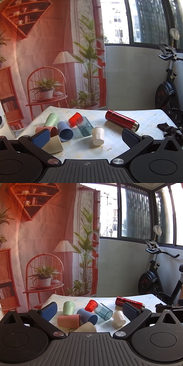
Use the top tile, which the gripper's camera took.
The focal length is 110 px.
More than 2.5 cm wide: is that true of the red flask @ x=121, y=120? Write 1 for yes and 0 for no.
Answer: 1
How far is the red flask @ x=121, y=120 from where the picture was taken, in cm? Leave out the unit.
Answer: 54.8
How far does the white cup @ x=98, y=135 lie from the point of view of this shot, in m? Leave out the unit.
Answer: 0.453
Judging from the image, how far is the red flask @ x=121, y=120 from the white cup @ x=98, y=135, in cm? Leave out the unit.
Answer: 16.8
